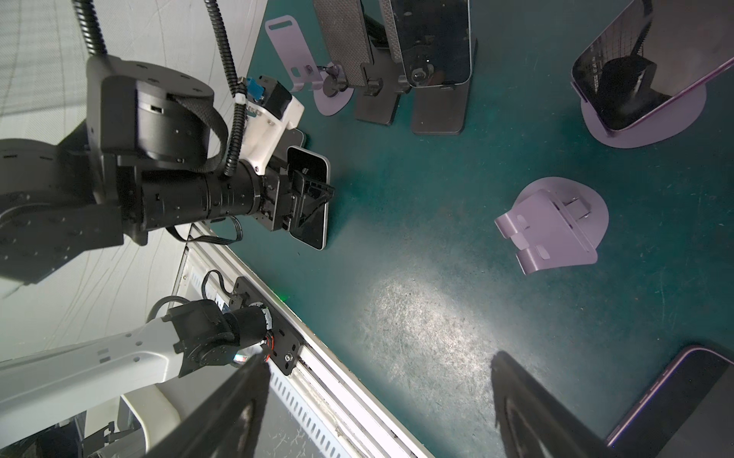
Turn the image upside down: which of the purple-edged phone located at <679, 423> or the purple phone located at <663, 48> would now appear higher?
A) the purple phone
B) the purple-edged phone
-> B
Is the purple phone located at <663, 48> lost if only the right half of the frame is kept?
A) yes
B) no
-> B
